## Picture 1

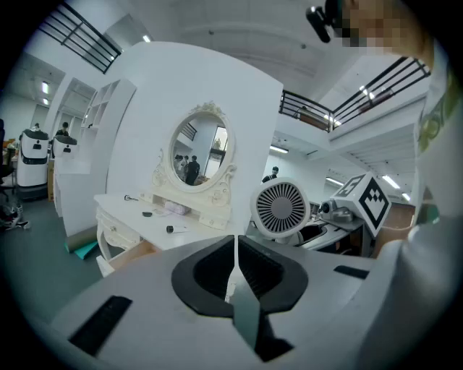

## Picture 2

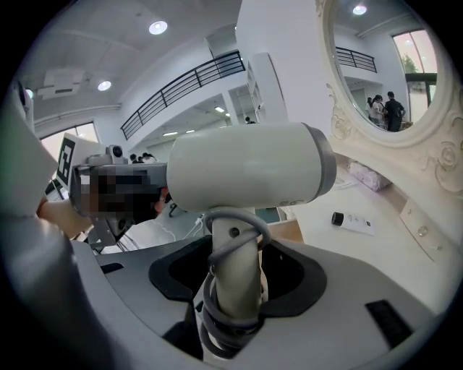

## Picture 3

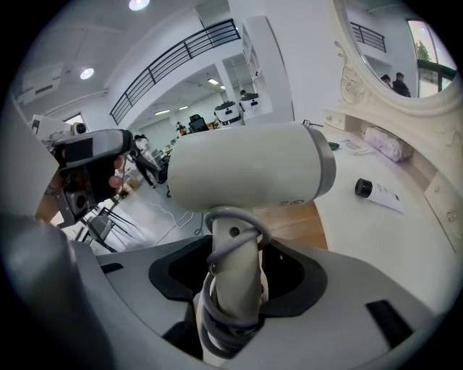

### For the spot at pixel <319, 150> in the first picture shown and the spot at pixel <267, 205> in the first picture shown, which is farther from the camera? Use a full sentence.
Seen from the camera, of the spot at pixel <319, 150> in the first picture shown and the spot at pixel <267, 205> in the first picture shown the further one is the spot at pixel <319, 150> in the first picture shown.

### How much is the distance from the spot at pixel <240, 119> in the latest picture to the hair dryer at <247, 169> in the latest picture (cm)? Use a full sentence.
In the real scene, the spot at pixel <240, 119> in the latest picture and the hair dryer at <247, 169> in the latest picture are separated by 280.5 cm, point to point.

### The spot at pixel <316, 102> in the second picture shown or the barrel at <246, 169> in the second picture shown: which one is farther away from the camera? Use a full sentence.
Between the barrel at <246, 169> in the second picture shown and the spot at pixel <316, 102> in the second picture shown, the one that lies farther from the camera is the spot at pixel <316, 102> in the second picture shown.

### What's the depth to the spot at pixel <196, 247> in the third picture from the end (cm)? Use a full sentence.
Measured from the camera, the spot at pixel <196, 247> in the third picture from the end is 7.7 cm away.

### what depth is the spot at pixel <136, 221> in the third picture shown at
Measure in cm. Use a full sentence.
Seen from the camera, the spot at pixel <136, 221> in the third picture shown lies at a depth of 179.3 cm.

